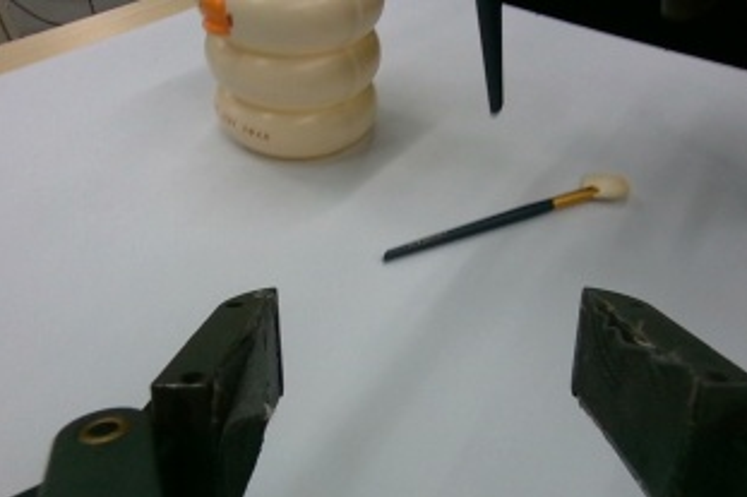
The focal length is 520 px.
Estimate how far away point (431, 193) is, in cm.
31.1
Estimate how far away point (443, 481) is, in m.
0.194
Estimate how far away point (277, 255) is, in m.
0.265
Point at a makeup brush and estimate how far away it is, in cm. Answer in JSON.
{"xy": [604, 186], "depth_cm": 31.2}
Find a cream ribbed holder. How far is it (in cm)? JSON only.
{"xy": [291, 49], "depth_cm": 26.3}
